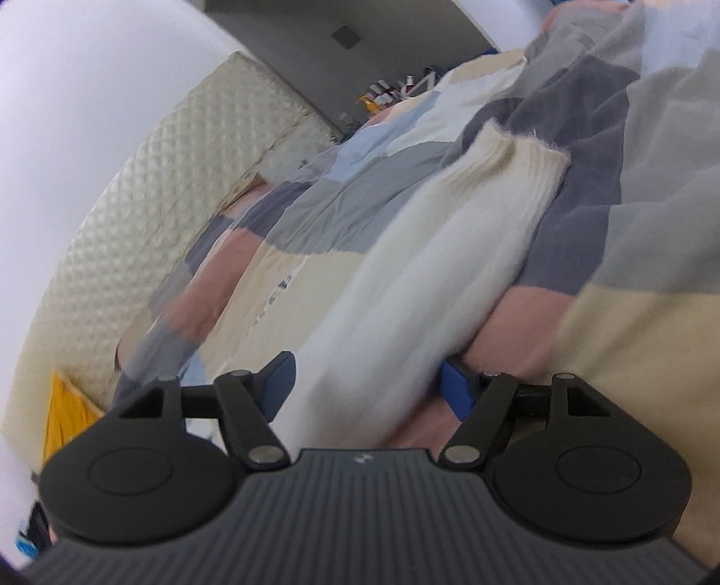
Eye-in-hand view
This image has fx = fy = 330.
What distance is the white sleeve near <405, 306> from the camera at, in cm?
15.3 cm
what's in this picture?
a black gripper is in front of a white piece of fabric that looks like a sleeve or sock, lying on a bed cover with patches of grey, pink, beige and blue.
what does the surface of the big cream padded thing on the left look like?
it has a quilted pattern of small raised diamonds.
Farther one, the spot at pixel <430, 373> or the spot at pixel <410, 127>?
the spot at pixel <410, 127>
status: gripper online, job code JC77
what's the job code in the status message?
it's JC77
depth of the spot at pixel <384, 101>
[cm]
101.2 cm
